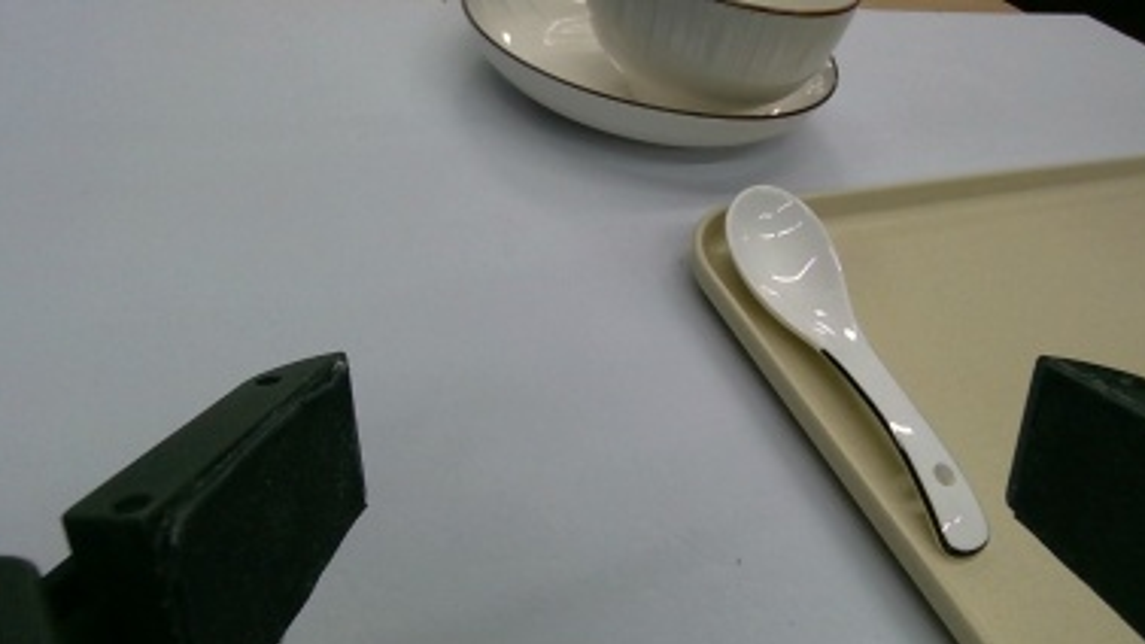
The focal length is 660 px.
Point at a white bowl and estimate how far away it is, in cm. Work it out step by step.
Location: (712, 53)
Endpoints: (611, 54), (827, 54)
Apparent span = 827 - 611 = 216 px
True span ≈ 8.6 cm
Distance = focal length * true span / apparent span = 660 * 8.6 / 216 = 26.3 cm
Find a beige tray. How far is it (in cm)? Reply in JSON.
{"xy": [1088, 262], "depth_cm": 29.4}
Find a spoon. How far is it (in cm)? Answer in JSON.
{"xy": [779, 241], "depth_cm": 23.2}
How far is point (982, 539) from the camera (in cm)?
17.6
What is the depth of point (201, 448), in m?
0.065
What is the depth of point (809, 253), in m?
0.232
